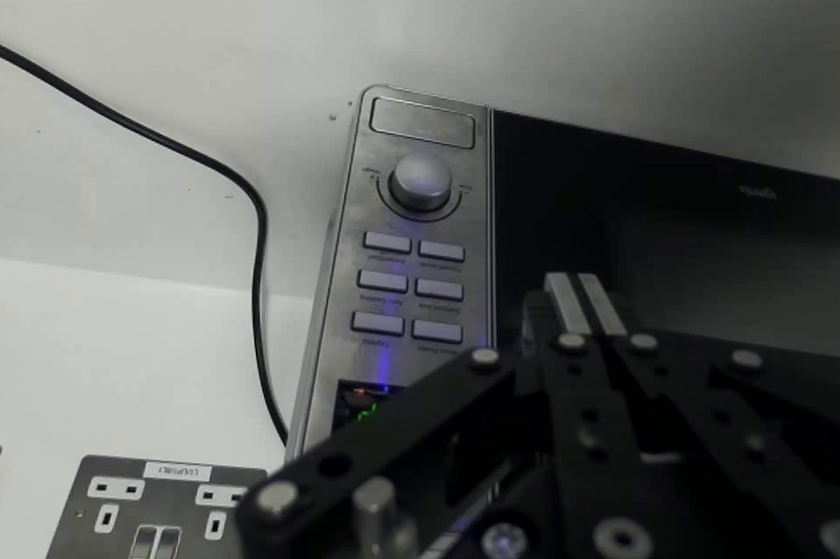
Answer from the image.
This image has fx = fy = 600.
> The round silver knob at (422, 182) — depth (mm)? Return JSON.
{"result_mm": 305}
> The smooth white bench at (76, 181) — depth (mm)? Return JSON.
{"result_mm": 456}
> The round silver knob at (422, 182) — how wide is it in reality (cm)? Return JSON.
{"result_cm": 3.1}
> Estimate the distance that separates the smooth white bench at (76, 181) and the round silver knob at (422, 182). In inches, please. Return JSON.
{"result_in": 12.2}
